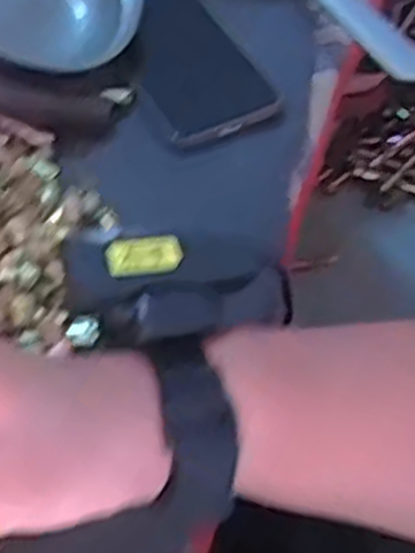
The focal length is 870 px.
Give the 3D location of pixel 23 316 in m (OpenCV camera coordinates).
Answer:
(-0.086, 0.019, 0.411)

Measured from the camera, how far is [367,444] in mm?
333

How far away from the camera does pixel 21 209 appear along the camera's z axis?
44.0 cm

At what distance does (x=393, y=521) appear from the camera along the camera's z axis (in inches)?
13.78

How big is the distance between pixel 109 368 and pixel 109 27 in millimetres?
282

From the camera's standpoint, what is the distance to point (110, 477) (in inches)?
11.22

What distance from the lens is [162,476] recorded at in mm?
295

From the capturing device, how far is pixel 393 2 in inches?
44.65

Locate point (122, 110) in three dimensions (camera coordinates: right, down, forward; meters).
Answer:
(-0.049, -0.096, 0.498)

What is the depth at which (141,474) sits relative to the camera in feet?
0.953

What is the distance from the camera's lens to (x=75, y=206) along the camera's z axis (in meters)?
0.457

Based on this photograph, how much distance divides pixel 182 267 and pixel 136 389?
4.7 cm

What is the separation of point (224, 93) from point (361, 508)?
0.288 m

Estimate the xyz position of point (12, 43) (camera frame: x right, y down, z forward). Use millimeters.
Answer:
(-117, -140, 509)

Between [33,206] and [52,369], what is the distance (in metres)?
0.179

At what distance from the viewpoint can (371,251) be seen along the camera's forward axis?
1074 mm

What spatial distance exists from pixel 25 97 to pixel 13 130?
0.066ft
